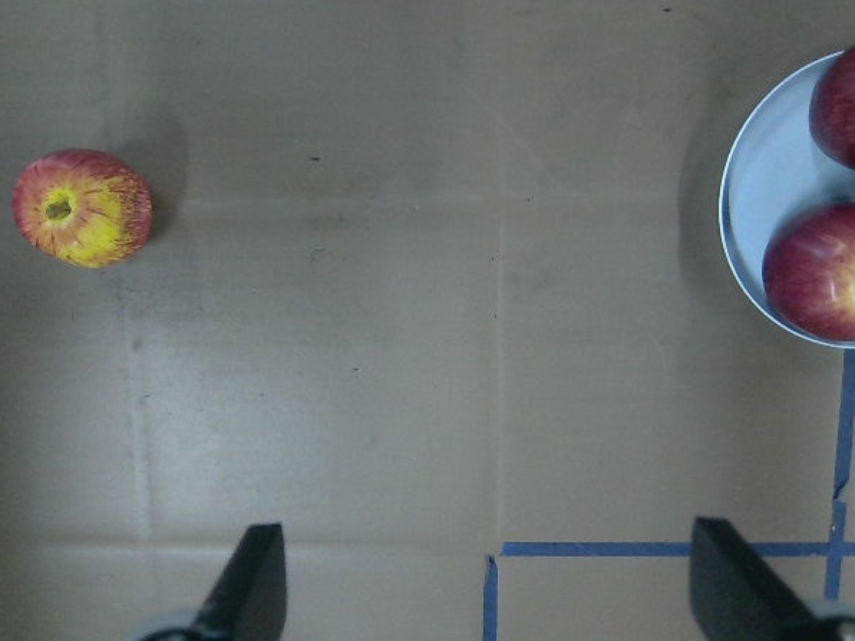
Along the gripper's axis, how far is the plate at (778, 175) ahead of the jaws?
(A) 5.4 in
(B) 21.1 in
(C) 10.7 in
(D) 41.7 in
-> (C) 10.7 in
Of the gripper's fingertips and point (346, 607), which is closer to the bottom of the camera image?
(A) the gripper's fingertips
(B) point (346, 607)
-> (B) point (346, 607)
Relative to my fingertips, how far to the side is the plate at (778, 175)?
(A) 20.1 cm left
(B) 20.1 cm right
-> (B) 20.1 cm right
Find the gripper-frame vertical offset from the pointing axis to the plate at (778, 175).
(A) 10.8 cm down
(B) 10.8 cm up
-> (B) 10.8 cm up
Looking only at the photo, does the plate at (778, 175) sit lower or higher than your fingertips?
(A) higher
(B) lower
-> (A) higher
